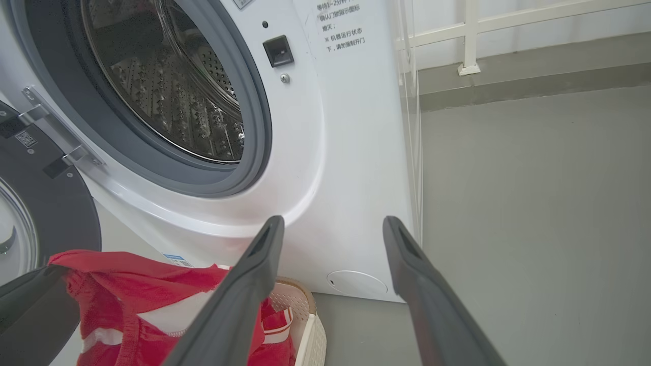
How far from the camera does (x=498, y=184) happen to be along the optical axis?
57.7cm

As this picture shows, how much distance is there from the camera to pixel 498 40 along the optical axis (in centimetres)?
87.0

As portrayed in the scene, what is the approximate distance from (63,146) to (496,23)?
1.096 meters

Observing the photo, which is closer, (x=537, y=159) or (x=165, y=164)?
(x=165, y=164)

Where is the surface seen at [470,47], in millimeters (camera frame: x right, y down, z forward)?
(478, -441, 805)

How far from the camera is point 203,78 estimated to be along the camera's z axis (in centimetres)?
58.5

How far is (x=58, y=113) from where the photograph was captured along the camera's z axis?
0.329 meters

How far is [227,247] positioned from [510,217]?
0.555 m

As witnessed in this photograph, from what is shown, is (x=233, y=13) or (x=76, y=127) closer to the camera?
(x=233, y=13)

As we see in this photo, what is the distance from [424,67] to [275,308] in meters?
0.953

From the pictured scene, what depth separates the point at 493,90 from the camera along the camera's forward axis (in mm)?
815

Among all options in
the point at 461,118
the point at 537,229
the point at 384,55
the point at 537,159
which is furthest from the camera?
the point at 461,118

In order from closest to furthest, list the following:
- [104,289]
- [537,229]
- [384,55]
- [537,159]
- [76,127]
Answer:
[384,55]
[104,289]
[76,127]
[537,229]
[537,159]

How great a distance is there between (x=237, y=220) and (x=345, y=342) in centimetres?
27.3

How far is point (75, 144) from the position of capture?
0.353m

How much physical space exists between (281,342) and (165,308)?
0.694ft

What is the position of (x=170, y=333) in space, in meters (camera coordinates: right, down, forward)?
(-0.151, 0.148, 0.237)

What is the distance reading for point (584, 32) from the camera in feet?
2.588

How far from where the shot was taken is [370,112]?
0.198 metres

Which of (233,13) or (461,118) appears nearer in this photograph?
(233,13)

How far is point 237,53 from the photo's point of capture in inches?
8.23

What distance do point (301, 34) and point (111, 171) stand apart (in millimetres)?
403

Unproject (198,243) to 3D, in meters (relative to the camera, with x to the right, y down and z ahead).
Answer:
(-0.233, 0.114, 0.457)
